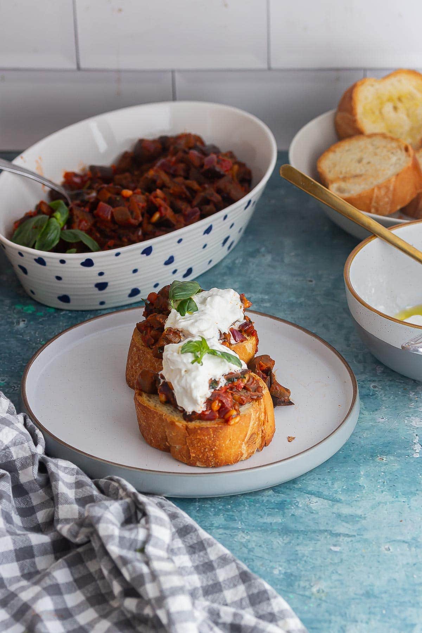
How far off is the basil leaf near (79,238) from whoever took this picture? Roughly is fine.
31 in

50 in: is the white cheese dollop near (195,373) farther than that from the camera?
no

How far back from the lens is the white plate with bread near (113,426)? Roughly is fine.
27 in

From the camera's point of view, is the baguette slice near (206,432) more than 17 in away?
yes

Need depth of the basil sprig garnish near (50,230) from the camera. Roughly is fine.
31 in

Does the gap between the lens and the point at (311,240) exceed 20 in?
yes

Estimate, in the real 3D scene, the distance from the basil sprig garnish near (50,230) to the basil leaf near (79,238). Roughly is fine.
1 in

